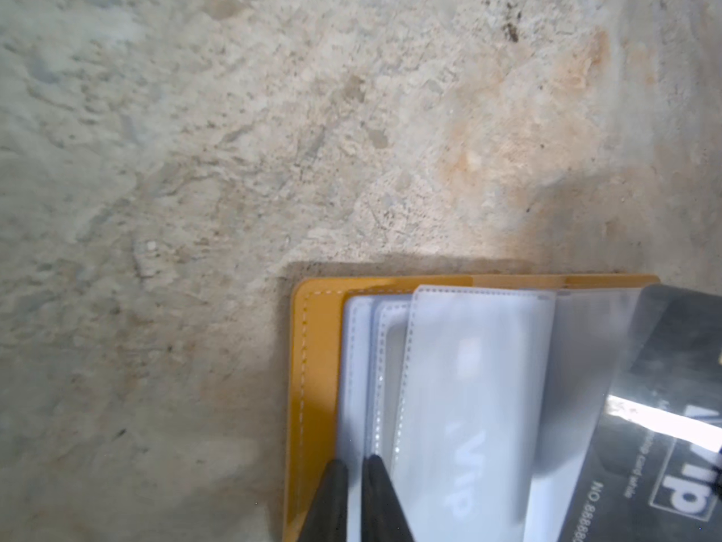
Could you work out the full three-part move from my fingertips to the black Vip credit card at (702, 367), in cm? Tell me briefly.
9.5 cm to the right, 1.5 cm up and 1.7 cm forward to get there.
